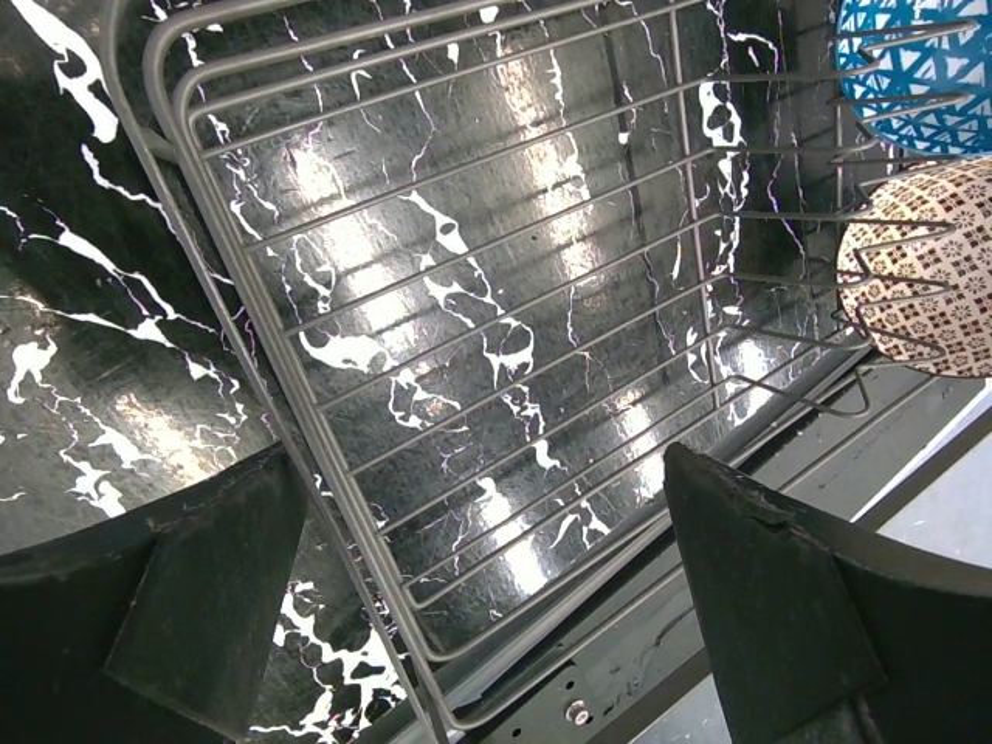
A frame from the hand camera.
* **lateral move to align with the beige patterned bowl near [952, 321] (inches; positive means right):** 10
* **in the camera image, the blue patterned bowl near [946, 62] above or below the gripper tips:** above
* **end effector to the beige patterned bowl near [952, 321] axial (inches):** 6
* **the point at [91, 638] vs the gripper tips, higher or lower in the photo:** lower
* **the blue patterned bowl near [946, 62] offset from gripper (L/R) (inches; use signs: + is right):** 8
